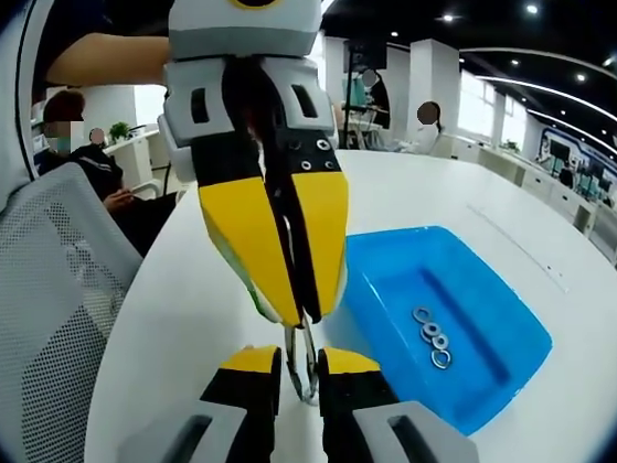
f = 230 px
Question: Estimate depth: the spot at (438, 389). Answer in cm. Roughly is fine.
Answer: 12 cm

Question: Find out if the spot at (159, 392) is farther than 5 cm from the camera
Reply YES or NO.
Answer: YES

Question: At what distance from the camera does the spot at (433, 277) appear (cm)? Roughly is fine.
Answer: 22 cm

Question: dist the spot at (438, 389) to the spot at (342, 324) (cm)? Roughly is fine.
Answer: 10 cm

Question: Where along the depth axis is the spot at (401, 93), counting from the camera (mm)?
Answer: 3713 mm

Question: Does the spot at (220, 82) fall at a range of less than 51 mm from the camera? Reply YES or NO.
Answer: NO

